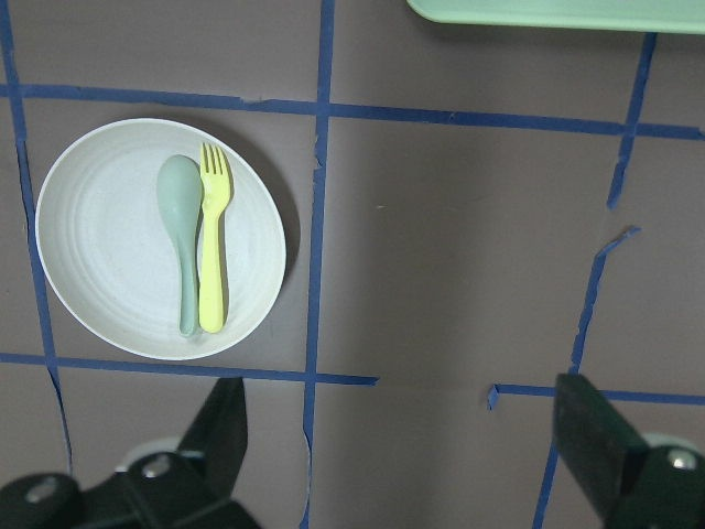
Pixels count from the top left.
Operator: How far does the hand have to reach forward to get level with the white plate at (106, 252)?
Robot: 27.3cm.
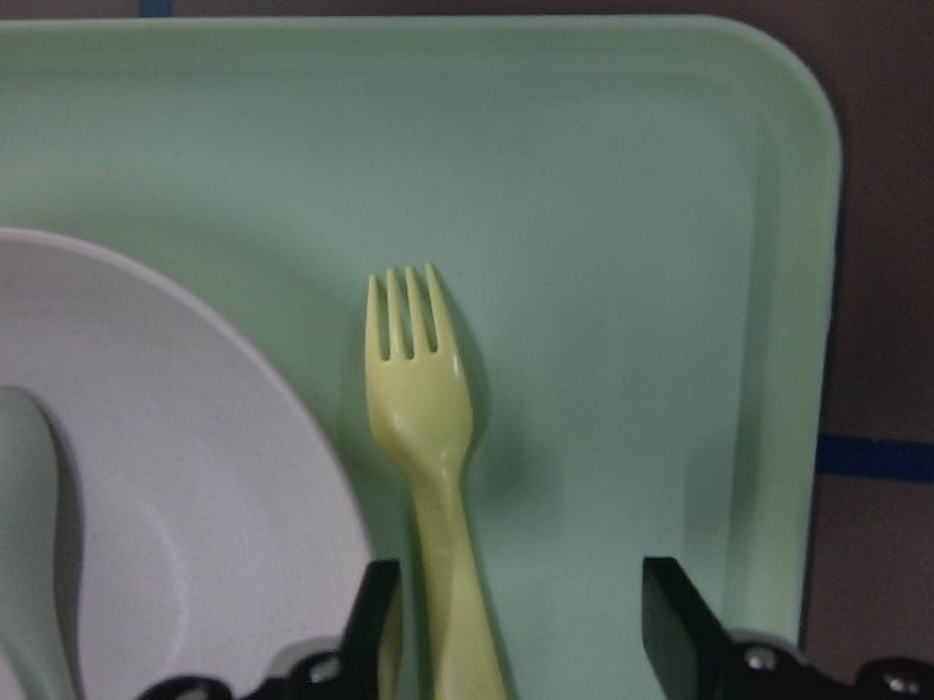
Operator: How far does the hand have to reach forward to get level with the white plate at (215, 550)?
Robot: 1.9cm.
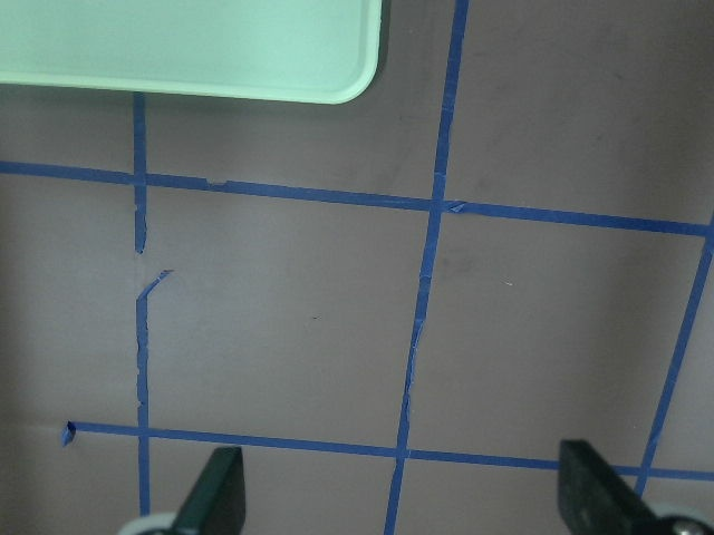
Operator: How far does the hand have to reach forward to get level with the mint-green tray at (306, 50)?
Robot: 25.6cm.
